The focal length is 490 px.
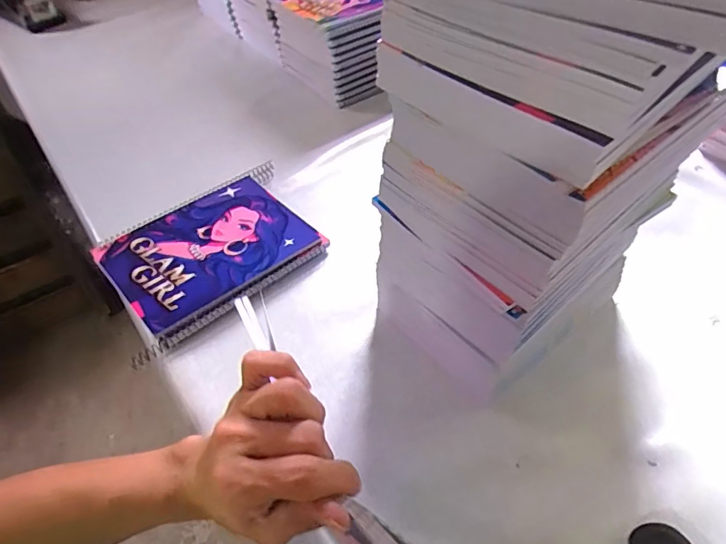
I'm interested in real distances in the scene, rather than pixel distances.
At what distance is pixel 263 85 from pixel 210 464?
0.755m

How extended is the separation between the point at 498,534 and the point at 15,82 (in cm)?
120.2

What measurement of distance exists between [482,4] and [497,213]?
0.386ft

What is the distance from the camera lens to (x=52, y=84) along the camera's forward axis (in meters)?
1.010

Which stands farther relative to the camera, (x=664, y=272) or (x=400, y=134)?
(x=664, y=272)

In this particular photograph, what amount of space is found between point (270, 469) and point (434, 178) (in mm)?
205

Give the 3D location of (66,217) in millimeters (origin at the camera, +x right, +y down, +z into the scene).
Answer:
(-757, -138, 1242)

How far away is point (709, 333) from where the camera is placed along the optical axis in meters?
0.473

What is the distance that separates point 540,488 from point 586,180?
0.827 ft

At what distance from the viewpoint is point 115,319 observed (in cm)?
139.4

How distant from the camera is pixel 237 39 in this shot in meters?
0.899

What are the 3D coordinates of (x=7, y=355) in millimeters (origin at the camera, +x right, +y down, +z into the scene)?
(-981, 230, 1342)

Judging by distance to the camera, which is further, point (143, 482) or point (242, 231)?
point (242, 231)

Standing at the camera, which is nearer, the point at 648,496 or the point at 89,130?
the point at 648,496

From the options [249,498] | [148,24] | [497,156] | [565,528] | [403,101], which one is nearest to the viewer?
[249,498]

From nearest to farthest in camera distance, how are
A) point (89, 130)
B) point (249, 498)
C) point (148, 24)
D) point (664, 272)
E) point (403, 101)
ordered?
point (249, 498) → point (403, 101) → point (664, 272) → point (148, 24) → point (89, 130)

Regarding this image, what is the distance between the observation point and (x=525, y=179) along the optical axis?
0.892 ft

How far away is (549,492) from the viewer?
0.374 meters

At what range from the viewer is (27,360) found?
1355 mm

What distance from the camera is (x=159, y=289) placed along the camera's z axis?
1.589ft

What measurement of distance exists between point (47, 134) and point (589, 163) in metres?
1.226

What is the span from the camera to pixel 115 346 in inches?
54.94

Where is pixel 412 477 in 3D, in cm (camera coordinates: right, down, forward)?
(3.9, 16.1, 38.2)
